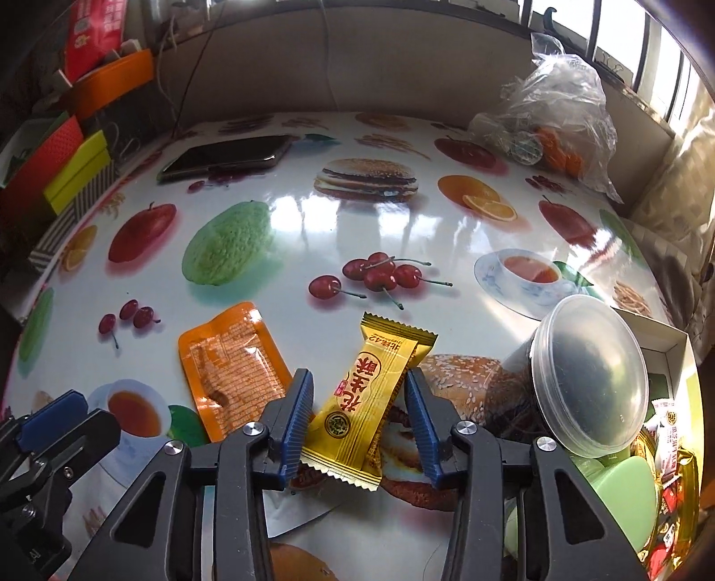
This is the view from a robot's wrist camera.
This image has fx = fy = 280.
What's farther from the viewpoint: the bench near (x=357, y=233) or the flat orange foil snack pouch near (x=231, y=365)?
the bench

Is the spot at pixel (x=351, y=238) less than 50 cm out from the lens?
yes

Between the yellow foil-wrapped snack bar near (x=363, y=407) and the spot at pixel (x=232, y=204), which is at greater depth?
the spot at pixel (x=232, y=204)

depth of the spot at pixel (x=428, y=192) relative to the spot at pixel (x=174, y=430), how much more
11.3 cm

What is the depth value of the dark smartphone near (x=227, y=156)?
25.4 cm

